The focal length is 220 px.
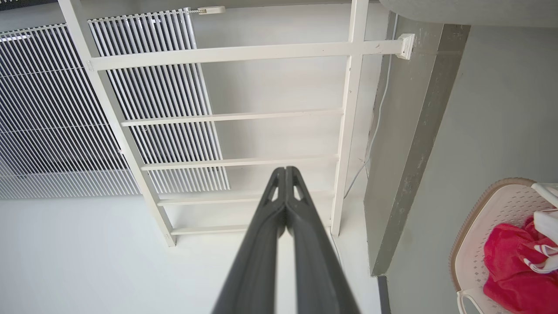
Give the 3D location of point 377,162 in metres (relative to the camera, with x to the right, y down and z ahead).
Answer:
(0.435, 0.028, 0.939)

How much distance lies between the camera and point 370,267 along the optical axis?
1.056m

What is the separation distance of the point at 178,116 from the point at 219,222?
579mm

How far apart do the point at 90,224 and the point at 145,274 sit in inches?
17.49

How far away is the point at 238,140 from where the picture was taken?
1103mm

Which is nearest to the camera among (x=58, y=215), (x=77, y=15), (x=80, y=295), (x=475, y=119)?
(x=475, y=119)

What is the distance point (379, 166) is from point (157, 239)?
1.175 metres

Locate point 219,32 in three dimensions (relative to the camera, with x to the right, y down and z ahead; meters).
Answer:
(-0.246, -0.508, 0.866)

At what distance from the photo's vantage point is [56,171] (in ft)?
3.580

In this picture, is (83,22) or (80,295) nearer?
(83,22)

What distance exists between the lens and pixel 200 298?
3.365ft

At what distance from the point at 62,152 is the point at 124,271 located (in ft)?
2.234

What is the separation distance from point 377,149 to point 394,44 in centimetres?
43.0

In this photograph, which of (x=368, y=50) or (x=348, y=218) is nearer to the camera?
(x=368, y=50)

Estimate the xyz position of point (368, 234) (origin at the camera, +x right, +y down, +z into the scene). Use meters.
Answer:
(0.452, 0.397, 1.078)

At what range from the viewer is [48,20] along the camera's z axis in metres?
0.760

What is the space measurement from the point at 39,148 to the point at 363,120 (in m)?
1.626

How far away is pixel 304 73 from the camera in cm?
94.2

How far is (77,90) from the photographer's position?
85.8 cm

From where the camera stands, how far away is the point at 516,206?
13.82 inches

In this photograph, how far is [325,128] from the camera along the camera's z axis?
1070mm

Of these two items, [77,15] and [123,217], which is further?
[123,217]

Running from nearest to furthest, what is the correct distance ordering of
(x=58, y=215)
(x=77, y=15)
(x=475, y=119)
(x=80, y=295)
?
(x=475, y=119), (x=77, y=15), (x=80, y=295), (x=58, y=215)
